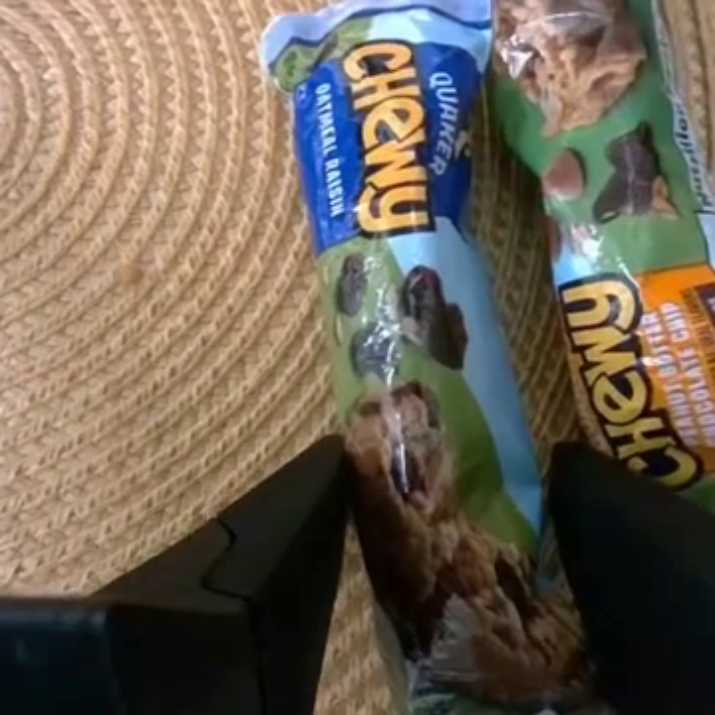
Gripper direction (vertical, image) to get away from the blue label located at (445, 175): down.
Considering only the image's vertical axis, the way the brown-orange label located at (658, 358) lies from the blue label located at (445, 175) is down.
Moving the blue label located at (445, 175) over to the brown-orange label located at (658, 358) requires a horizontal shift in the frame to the right.
